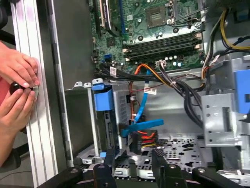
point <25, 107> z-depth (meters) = 0.440
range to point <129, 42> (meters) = 0.358
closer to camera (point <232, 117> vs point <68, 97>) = point <232, 117>
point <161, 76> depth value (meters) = 0.290
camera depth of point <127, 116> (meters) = 0.282
